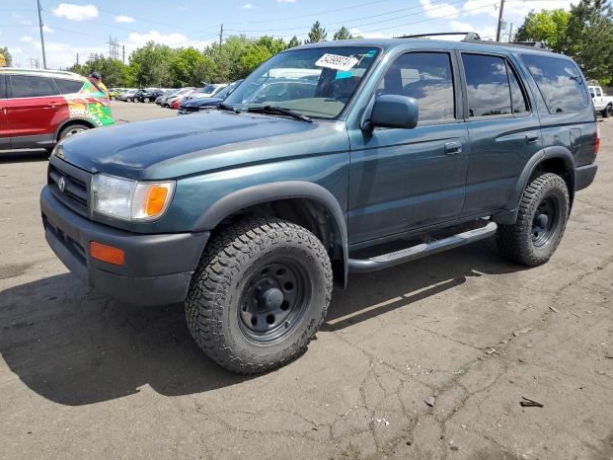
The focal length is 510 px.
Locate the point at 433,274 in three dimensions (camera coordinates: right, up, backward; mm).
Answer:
(1162, -410, -4608)

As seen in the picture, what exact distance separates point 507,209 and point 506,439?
2.35m

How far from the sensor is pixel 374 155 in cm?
322

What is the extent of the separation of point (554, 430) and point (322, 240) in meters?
1.63

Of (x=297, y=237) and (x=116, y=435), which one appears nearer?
(x=116, y=435)

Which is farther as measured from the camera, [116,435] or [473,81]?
[473,81]

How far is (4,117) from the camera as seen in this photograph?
9445 millimetres

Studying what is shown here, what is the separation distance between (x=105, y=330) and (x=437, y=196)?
2.49m

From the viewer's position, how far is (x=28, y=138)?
969cm

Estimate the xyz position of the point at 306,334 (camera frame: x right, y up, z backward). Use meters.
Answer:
(0.00, -0.63, -3.07)

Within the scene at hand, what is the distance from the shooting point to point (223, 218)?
103 inches

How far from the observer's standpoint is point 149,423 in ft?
8.18

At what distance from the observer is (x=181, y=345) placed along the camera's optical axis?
3208mm

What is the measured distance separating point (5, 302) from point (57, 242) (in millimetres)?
1080

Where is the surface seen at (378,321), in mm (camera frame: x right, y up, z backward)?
(522, -662, -3662)

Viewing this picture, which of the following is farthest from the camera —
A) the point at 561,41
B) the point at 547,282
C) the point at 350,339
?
the point at 561,41

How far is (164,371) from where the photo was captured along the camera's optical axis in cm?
294

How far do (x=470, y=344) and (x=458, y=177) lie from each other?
4.04ft

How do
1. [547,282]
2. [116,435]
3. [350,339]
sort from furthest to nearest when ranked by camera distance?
[547,282], [350,339], [116,435]

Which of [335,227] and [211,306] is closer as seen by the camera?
[211,306]

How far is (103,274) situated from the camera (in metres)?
2.56

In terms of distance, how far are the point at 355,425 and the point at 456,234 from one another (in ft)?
6.81

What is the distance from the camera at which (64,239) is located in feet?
9.80
